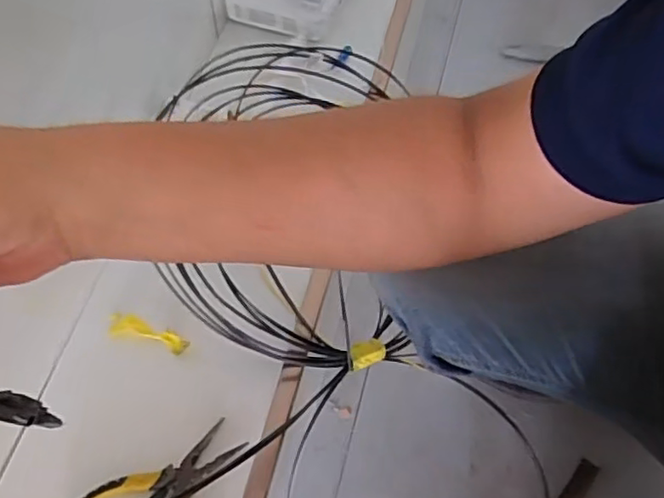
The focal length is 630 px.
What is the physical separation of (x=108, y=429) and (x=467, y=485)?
409 millimetres

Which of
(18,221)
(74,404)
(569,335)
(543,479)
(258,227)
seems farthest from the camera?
(543,479)

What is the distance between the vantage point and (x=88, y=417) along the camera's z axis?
0.581 m

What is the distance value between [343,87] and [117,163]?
50.3 cm

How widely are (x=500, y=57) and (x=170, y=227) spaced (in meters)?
0.826

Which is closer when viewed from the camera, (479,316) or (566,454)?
(479,316)

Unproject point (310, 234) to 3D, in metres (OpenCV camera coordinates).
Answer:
(-0.011, -0.007, 0.329)

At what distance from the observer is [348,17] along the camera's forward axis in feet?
2.584

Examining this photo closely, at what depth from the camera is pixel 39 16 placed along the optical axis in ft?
2.143

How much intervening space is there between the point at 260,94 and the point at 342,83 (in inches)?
5.57

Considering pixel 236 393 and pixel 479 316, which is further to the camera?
pixel 236 393

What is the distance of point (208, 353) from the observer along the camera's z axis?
1.965 feet

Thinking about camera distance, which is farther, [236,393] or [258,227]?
[236,393]

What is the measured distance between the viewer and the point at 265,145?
12.30 inches

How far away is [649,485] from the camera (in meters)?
0.674

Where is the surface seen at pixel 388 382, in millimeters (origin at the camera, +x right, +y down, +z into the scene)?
(70, 166, 765)

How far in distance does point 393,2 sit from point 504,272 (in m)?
0.518

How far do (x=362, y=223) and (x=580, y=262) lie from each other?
173 mm

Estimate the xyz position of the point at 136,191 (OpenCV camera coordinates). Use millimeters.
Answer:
(-86, -25, 277)

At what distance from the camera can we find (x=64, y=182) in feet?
0.844

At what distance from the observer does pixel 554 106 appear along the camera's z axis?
303 millimetres

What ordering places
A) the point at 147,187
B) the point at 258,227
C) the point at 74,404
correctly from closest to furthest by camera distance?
the point at 147,187 → the point at 258,227 → the point at 74,404

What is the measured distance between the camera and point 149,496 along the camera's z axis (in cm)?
52.3
